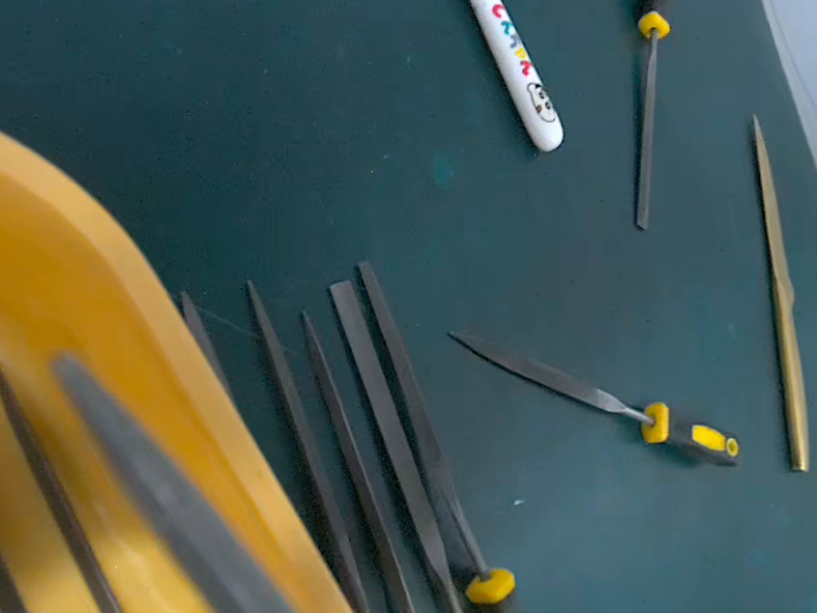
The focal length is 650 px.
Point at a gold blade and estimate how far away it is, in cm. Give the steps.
Position in the image: (783, 307)
Edges: (763, 131), (802, 471)
Apparent span = √((802 - 763)² + (471 - 131)²) = 342 px
True span ≈ 20.7 cm
Distance = focal length × true span / apparent span = 650 × 20.7 / 342 = 39.3 cm
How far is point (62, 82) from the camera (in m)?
0.171
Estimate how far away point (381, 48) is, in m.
0.242
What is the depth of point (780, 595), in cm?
34.7
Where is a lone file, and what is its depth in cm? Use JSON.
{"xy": [592, 394], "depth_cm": 27.6}
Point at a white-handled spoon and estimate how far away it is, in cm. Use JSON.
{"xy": [500, 27], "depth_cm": 27.1}
